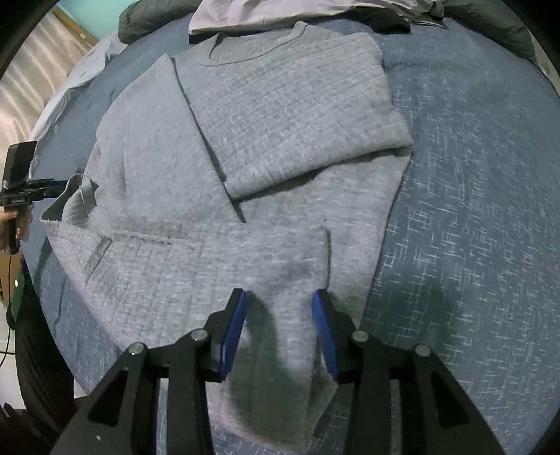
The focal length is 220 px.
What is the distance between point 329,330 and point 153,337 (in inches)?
5.62

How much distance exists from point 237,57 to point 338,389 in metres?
0.393

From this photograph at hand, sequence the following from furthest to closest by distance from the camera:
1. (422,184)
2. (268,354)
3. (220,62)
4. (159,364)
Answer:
(220,62), (422,184), (268,354), (159,364)

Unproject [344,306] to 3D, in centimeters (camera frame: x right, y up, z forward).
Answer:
(3.8, -3.9, 11.7)

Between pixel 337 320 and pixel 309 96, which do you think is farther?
pixel 309 96

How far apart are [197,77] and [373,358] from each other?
360 millimetres

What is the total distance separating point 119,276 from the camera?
0.174 metres

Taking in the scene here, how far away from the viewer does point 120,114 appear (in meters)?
0.244

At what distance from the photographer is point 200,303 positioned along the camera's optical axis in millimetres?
141

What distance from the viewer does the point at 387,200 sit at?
13.0cm

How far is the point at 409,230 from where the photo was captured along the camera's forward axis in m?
0.135

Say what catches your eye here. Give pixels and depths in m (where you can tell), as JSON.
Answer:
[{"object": "collar", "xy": [255, 52]}, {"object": "grey sweater", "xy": [280, 139], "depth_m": 0.162}, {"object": "blue bedspread", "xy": [472, 209]}, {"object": "teal wall", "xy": [102, 15]}]

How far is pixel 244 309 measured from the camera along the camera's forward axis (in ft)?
0.383

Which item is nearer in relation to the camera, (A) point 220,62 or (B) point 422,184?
(B) point 422,184

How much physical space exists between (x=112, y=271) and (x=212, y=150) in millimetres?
166

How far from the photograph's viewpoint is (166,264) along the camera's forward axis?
6.35 inches

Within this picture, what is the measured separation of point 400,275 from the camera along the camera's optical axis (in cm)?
12.9

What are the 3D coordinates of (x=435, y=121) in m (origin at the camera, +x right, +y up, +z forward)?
(0.158, 0.120, 0.149)
